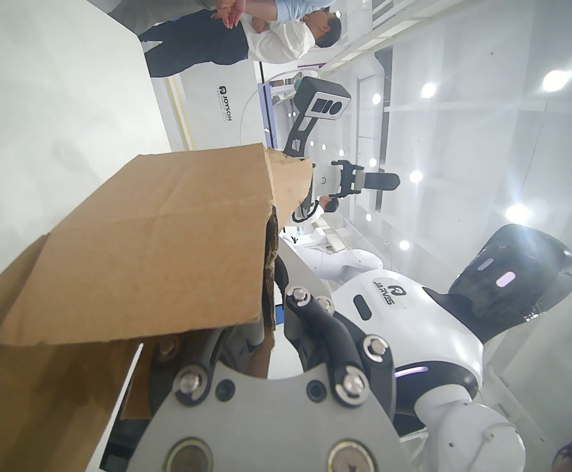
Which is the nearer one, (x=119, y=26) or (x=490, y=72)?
(x=119, y=26)

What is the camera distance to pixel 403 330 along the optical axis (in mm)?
378

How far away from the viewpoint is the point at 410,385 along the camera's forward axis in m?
0.353

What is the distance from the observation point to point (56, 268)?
60 mm

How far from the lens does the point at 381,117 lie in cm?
489.4

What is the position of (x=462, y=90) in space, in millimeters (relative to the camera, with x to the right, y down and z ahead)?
(3191, -2516, 3322)

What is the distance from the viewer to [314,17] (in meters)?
1.297

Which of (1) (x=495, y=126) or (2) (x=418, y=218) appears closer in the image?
(1) (x=495, y=126)

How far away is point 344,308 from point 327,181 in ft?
1.063

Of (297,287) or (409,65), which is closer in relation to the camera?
(297,287)

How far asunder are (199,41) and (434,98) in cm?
445.8

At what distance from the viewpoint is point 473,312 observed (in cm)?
43.4

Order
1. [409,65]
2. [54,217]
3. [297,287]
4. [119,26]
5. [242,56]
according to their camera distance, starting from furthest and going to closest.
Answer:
1. [409,65]
2. [242,56]
3. [119,26]
4. [54,217]
5. [297,287]

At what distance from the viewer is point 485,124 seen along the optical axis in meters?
3.167

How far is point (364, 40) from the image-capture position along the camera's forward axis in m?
4.033

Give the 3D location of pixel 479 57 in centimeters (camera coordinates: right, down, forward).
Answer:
(323.7, -286.9, 295.2)

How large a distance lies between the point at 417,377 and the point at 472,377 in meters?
0.106

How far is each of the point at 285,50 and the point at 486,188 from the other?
4.070m

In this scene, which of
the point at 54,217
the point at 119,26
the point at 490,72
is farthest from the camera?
the point at 490,72

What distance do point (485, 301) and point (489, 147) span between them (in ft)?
14.558

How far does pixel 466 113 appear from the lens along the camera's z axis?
3.363m

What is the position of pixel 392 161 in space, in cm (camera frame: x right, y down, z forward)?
(279.4, -183.7, 492.1)

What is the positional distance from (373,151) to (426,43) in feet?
7.397
